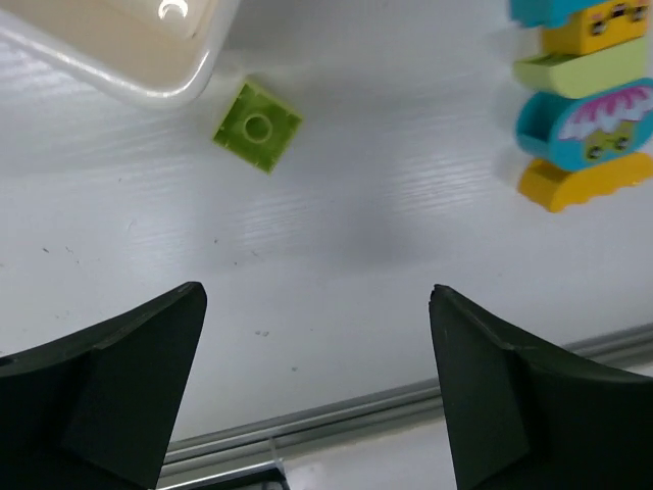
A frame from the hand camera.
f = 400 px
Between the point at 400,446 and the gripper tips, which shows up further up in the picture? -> the gripper tips
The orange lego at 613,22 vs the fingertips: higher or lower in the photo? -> higher
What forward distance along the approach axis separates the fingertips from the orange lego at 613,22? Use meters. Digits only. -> 0.109
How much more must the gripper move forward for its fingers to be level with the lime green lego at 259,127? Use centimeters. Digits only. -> 8.5
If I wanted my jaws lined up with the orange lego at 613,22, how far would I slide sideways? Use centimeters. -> 13.3 right
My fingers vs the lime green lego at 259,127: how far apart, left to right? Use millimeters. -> 27 left
